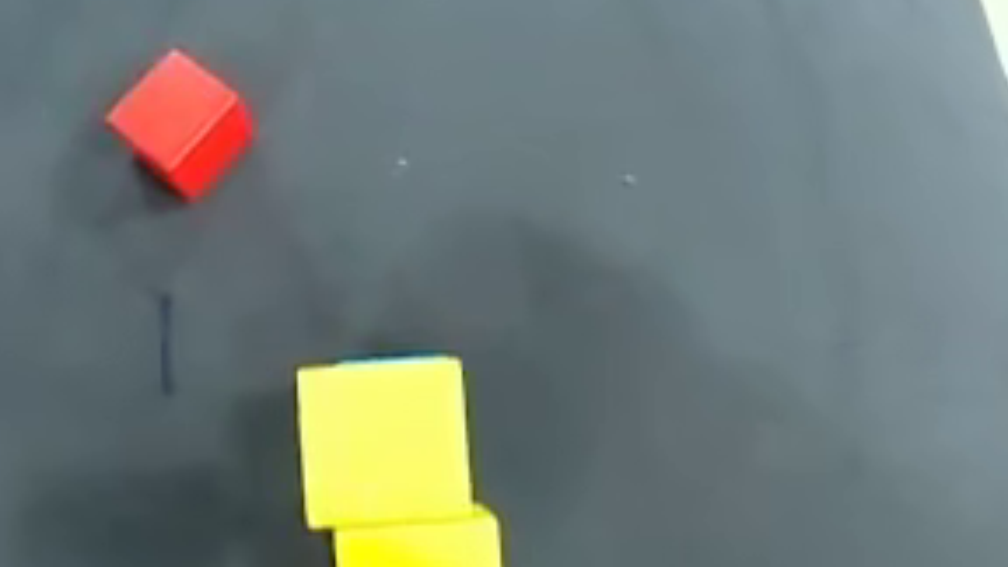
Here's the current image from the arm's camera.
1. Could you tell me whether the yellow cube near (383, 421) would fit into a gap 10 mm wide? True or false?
False.
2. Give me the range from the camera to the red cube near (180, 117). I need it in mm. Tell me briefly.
It's 200 mm away.
